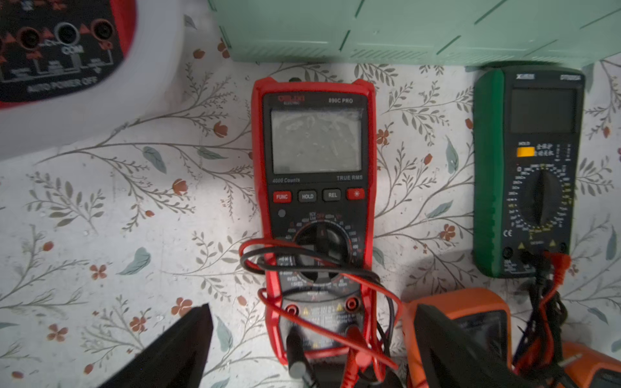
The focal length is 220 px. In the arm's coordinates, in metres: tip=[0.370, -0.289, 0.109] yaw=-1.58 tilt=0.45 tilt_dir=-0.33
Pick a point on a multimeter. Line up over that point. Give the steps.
Multimeter: pixel (527, 99)
Where the gripper would land: (299, 275)
Error right in the picture ≈ 0.189 m
Error up in the picture ≈ 0.119 m
Picture right, in the arm's axes = (cos(yaw), sin(yaw)) = (cos(-1.58), sin(-1.58)) = (-0.009, -1.000)
Picture up, in the arm's axes = (-sin(yaw), cos(yaw)) = (1.000, -0.009)
Move = error right * picture right + error up * picture up = 0.189 * (-0.009, -1.000) + 0.119 * (1.000, -0.009) = (0.117, -0.190) m
New position = tip + move = (0.370, -0.289) + (0.117, -0.190) = (0.487, -0.479) m
Length of the move = sqrt(0.117^2 + (-0.190)^2) = 0.223 m
Lined up before the move (within 0.02 m)? 0.223 >= 0.02, so no
